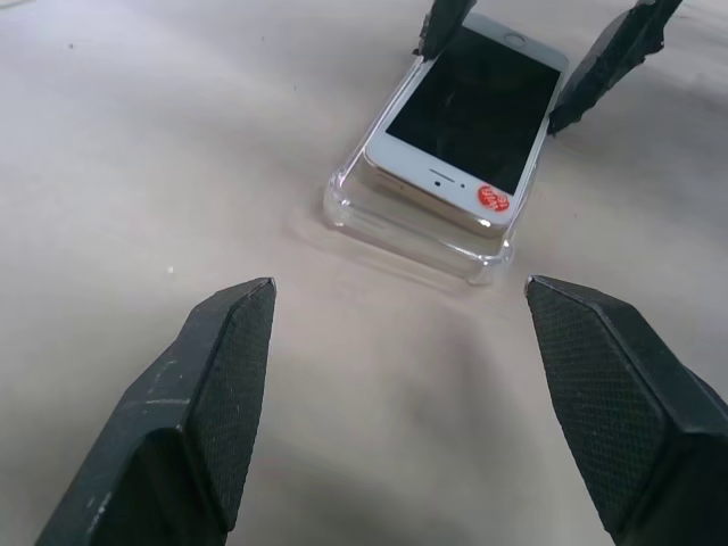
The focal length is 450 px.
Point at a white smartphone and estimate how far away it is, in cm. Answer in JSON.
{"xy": [461, 135], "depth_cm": 16.1}
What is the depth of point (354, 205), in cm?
14.5
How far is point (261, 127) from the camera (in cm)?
16.2
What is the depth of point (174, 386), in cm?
6.0
